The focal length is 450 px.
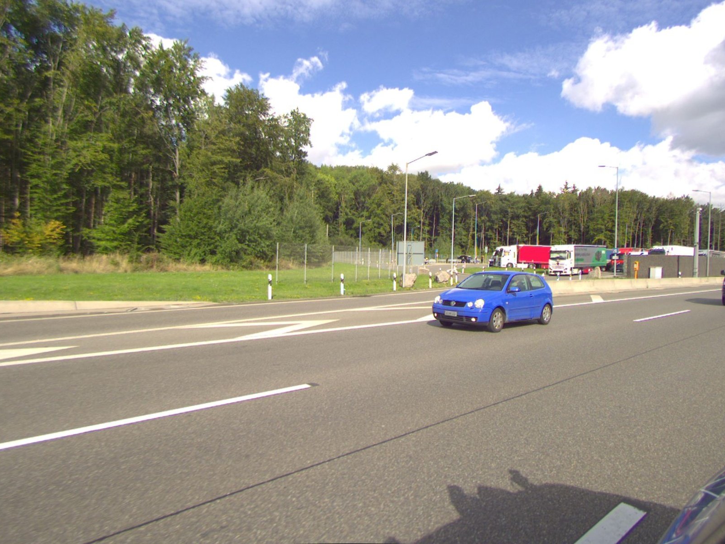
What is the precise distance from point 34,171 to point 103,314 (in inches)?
1264

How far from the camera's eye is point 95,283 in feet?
66.8

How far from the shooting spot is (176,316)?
1311 centimetres

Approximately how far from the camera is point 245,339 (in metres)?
8.99

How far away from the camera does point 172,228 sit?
36.7m

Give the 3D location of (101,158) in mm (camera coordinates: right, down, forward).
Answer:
(-21686, -9048, 36826)

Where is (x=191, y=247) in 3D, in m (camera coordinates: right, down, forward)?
(-14.05, -1.94, 36.61)

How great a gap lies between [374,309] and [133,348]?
29.6 ft

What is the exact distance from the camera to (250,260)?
127 ft

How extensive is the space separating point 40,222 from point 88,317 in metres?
28.7

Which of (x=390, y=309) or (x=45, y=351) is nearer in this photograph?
(x=45, y=351)

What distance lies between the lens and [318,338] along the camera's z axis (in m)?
9.26

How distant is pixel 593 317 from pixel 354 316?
733 centimetres

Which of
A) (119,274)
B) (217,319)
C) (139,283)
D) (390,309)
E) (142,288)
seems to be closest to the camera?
(217,319)

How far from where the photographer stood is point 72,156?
1405 inches

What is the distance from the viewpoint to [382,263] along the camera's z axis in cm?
3704

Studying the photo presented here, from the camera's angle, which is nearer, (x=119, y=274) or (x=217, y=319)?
(x=217, y=319)

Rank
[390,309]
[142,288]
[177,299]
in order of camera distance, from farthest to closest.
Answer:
[142,288] → [177,299] → [390,309]

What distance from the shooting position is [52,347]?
805 centimetres

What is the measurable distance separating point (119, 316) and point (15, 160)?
1622 inches

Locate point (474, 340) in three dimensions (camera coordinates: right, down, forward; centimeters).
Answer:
(226, 134, 920)

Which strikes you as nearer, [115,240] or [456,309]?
[456,309]

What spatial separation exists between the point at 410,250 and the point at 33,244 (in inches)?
1082
